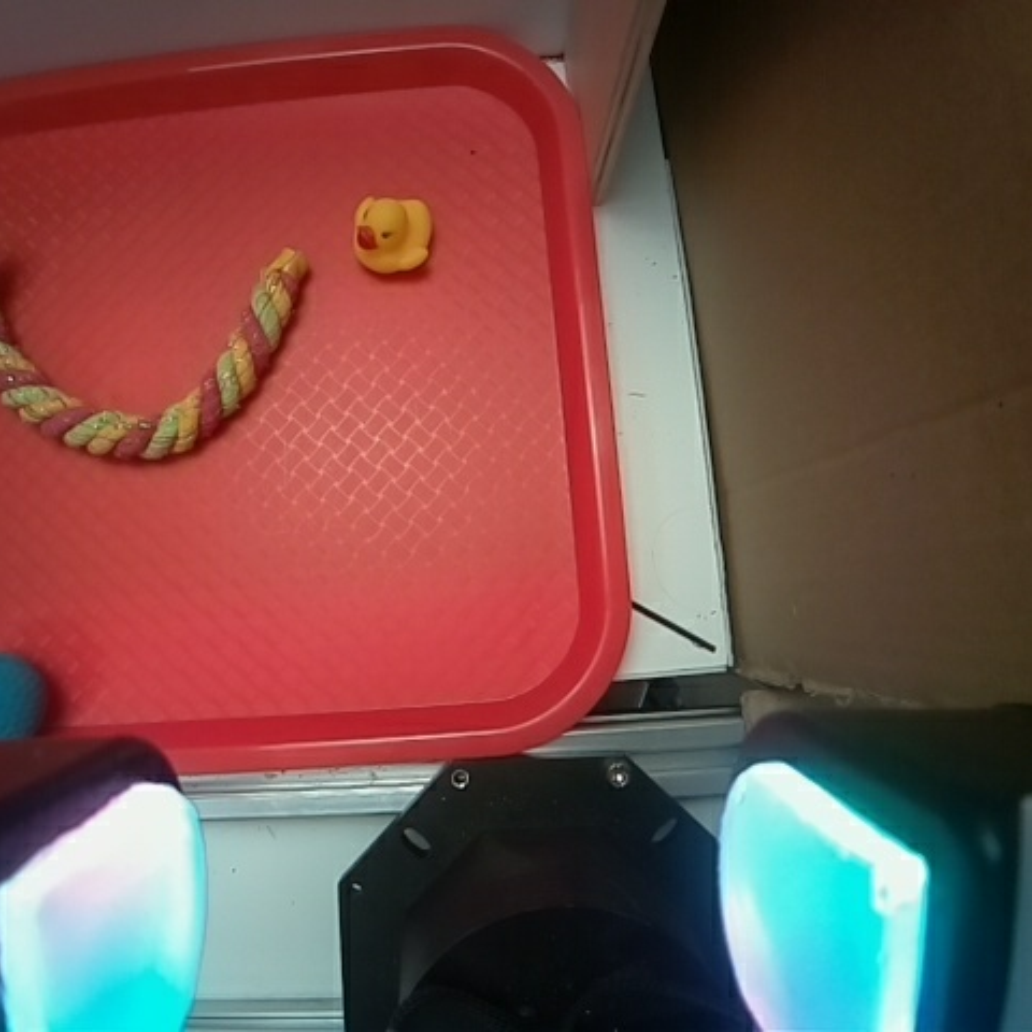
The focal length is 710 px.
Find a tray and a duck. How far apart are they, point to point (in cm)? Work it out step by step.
Tray: at (373, 579), depth ≈ 28.1 cm
Duck: at (392, 237), depth ≈ 28.0 cm
Offset across the image ≈ 13.6 cm
Depth offset = 28.1 − 28.0 = 0.1 cm
Distance = √(offset across the image² + depth offset²) = √(13.6² + 0.1²) = 13.6 cm
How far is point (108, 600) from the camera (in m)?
0.284
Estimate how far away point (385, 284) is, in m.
0.292
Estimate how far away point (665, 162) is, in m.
0.300
